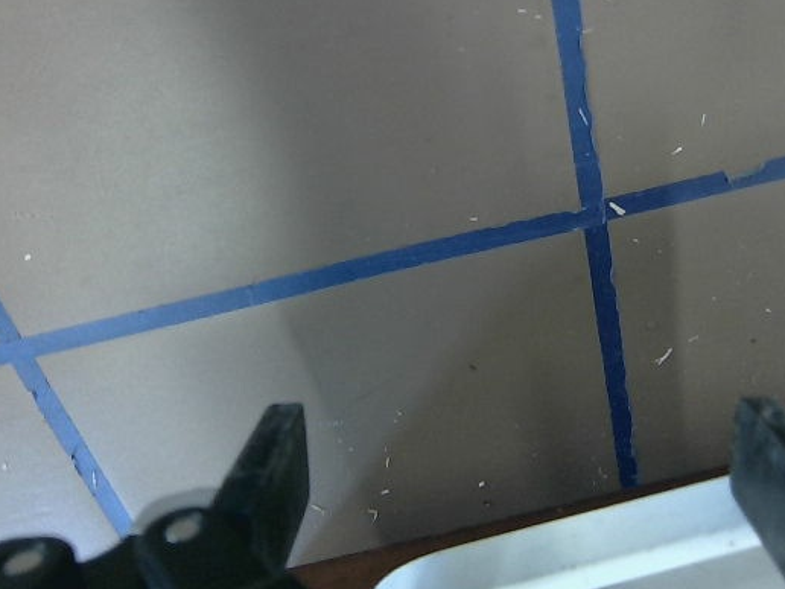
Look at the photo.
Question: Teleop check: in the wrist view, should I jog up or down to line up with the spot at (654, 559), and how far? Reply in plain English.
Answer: Should be 90 millimetres down.

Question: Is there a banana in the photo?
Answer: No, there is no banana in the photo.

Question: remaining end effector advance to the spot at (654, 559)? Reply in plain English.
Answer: It's 70 millimetres.

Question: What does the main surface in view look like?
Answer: It is a flat, grey-brown surface marked with crossing blue lines and scattered with small bits of debris.

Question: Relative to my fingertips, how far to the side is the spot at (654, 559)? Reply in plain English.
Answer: Something like 52 millimetres right.

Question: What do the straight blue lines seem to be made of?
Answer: Blue adhesive tape

